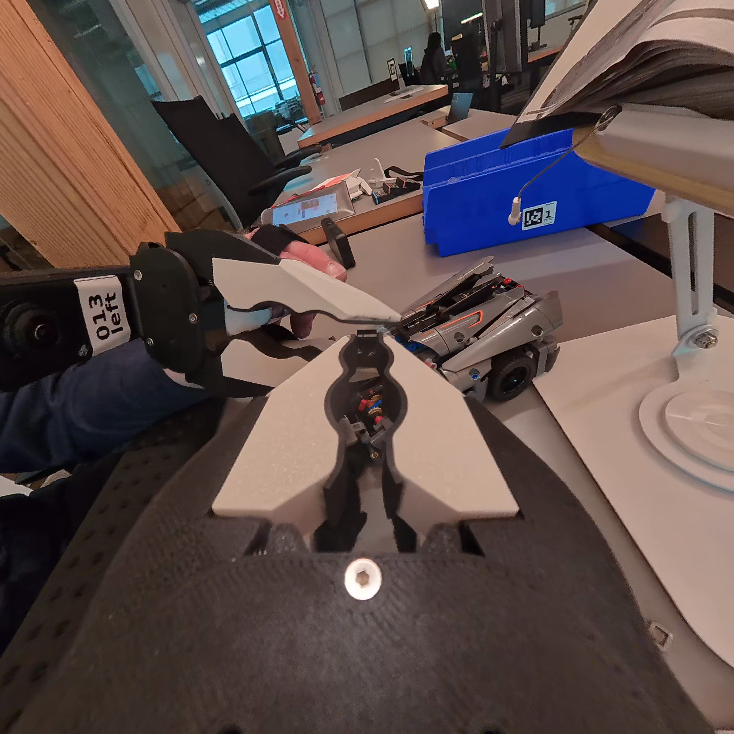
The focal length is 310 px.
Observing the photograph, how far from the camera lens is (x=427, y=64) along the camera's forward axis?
4230 millimetres

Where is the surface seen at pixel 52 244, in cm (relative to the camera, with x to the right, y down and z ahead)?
(-55.9, -21.8, 54.7)

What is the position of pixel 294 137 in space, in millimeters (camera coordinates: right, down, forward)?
(-1140, -3638, 4872)

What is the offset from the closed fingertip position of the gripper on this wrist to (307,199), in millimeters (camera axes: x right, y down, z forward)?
(-132, -358, 532)

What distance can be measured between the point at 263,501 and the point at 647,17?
25.3 centimetres

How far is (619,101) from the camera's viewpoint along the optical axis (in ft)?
0.526

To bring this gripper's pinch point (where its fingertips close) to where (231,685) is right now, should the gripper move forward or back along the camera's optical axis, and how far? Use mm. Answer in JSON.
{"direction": "back", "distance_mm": 113}

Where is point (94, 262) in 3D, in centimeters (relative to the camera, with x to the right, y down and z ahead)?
(-50.5, -19.4, 57.0)

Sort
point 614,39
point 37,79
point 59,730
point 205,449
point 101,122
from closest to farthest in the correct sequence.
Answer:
point 59,730
point 205,449
point 614,39
point 37,79
point 101,122

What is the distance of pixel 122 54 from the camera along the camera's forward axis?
3216 mm

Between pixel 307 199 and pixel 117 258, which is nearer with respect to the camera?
pixel 117 258

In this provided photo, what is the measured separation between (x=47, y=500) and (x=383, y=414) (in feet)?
1.555

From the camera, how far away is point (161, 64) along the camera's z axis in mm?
3385

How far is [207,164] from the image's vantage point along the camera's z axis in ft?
3.592

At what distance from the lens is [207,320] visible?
0.176 meters

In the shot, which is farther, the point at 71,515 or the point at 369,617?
the point at 71,515

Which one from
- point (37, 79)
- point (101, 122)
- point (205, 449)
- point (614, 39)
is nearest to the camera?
point (205, 449)

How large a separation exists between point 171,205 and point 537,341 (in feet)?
13.261

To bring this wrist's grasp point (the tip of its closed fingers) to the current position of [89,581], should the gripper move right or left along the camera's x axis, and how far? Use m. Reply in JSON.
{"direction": "left", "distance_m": 0.209}

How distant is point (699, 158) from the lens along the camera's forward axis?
0.118 m

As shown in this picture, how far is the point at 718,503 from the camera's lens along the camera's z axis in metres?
0.175

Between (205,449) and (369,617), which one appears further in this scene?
(205,449)

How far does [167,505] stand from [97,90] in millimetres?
4762

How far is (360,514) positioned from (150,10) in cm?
542.5

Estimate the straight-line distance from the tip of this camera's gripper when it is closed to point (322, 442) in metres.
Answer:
0.082

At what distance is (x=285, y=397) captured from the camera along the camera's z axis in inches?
3.68

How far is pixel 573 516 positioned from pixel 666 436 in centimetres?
21.0
